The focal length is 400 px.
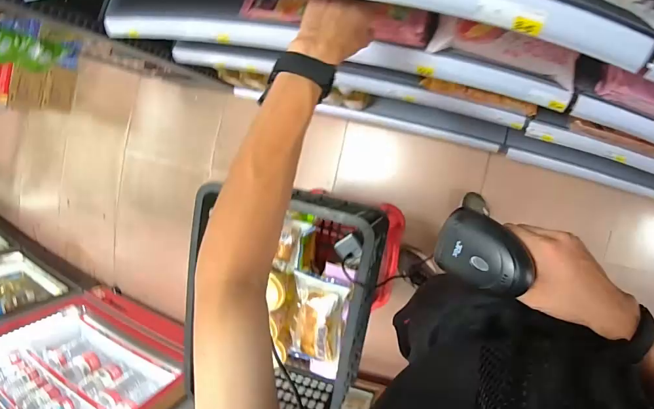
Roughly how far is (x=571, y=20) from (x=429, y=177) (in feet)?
3.648

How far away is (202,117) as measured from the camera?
160.3 cm

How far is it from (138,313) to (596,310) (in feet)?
5.740

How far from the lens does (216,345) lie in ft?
0.891

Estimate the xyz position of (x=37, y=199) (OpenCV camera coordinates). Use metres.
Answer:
(-1.777, -0.025, 1.972)

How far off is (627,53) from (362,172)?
1165 millimetres

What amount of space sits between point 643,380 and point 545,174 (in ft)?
3.873

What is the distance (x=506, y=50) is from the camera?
46.0cm

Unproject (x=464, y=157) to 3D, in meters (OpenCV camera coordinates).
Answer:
(0.462, -0.159, 1.299)

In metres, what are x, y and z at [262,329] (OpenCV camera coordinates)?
(-0.053, 0.097, 0.305)

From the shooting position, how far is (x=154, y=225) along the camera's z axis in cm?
166.9

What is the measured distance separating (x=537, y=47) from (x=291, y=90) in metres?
0.325

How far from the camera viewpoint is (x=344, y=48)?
38.6 cm

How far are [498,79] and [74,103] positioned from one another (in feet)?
6.658

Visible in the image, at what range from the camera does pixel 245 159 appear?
0.340m

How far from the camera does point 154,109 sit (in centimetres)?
165.9

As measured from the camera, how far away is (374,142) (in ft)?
4.529

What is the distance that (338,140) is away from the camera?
4.554 ft
